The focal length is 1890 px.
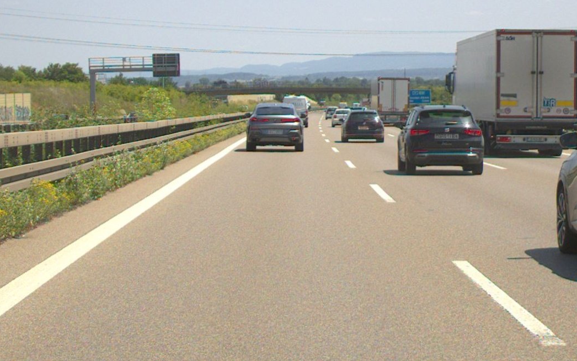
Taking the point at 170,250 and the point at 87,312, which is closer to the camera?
the point at 87,312

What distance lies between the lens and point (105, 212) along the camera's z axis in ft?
86.6

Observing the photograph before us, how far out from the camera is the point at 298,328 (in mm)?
13081

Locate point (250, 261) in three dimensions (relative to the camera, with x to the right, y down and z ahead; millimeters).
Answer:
(-374, 786, 18534)

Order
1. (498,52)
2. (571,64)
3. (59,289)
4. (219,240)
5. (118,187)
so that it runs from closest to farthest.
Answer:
(59,289), (219,240), (118,187), (571,64), (498,52)

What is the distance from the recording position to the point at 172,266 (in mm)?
17808

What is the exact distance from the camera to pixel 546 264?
18479mm

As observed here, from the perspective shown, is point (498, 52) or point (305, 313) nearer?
point (305, 313)

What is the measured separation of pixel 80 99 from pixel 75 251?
24.2m

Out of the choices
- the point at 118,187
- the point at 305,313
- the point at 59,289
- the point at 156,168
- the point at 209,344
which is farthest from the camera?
the point at 156,168

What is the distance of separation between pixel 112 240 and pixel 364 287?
585cm

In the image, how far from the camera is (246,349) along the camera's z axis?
11892mm

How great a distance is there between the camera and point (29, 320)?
1341 cm

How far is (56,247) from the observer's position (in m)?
20.2

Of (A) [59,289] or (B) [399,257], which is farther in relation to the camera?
(B) [399,257]

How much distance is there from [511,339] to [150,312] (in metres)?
2.89

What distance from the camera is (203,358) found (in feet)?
37.7

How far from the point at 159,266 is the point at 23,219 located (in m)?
3.30

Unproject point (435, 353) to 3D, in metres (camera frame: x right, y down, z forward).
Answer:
(0.91, 1.07, 11.79)

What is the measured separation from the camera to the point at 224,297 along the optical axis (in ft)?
49.5

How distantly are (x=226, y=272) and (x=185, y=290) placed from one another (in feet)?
4.98

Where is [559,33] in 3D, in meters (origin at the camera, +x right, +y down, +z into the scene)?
(8.26, -4.43, 57.38)

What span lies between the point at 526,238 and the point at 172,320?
922 cm
